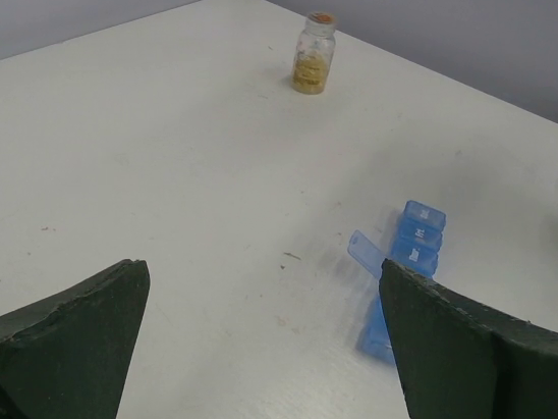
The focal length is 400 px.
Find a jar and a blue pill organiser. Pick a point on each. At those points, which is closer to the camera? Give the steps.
Jar: at (316, 46), depth: about 51.4 cm
Blue pill organiser: at (415, 248), depth: about 35.3 cm
Compare the depths: 35.3 < 51.4
Answer: blue pill organiser
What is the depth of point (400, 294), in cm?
12.6
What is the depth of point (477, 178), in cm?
47.3
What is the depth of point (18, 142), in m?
0.42
